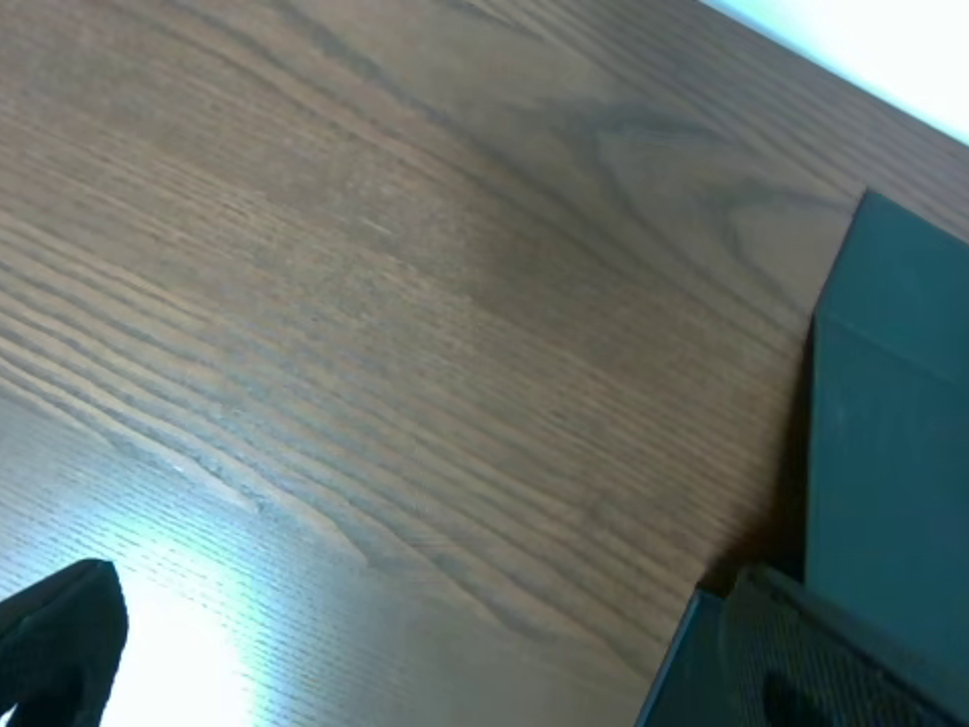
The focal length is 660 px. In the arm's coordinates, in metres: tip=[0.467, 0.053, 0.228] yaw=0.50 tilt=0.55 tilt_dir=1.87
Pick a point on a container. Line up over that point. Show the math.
Container: at (937, 445)
Going straight down, the gripper lands at: (358, 470)
Offset right in the picture ≈ 0.300 m
Offset up in the picture ≈ 0.015 m
Picture right, in the arm's axes = (cos(yaw), sin(yaw)) = (cos(0.50), sin(0.50)) = (0.878, 0.479)
Picture up, in the arm's axes = (-sin(yaw), cos(yaw)) = (-0.479, 0.878)
Move = offset right × picture right + offset up × picture up = 0.300 × (0.878, 0.479) + 0.015 × (-0.479, 0.878) = (0.256, 0.157) m
New position = tip + move = (0.467, 0.053) + (0.256, 0.157) = (0.723, 0.210) m
Length of the move = √(0.256² + 0.157²) = 0.300 m
Lined up before the move (within 0.02 m)? 0.300 ≥ 0.02, so no
